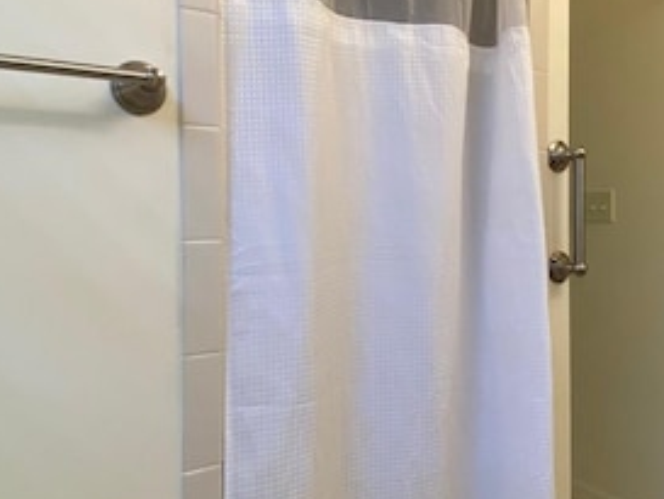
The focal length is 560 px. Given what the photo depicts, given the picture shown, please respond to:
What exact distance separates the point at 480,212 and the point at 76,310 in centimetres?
73

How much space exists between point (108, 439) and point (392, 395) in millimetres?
459

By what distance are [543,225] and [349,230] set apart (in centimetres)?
38

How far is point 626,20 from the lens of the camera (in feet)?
6.20

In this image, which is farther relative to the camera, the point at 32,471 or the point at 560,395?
the point at 560,395

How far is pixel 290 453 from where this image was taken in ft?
2.86

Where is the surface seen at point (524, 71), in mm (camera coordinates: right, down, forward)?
(368, -337, 1011)

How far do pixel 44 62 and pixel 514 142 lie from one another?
2.51 feet

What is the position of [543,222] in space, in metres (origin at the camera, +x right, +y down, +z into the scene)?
(0.41, -0.06, 1.05)

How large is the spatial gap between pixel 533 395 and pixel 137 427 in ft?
2.25

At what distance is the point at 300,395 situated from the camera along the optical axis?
87 cm

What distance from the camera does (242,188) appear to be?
84cm

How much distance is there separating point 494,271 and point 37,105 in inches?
31.6

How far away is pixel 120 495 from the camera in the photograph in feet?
2.61

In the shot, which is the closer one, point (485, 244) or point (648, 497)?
point (485, 244)

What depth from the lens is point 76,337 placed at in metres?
0.76

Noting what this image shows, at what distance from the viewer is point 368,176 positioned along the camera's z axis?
977 mm

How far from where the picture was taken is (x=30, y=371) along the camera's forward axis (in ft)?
2.43

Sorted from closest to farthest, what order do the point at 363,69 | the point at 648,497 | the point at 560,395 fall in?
the point at 363,69, the point at 560,395, the point at 648,497

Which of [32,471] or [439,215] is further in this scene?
[439,215]

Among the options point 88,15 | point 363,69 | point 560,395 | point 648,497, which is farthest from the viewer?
point 648,497

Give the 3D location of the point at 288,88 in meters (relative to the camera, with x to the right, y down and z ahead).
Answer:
(-0.06, -0.24, 0.84)

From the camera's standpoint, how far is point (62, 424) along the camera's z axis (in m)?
0.76
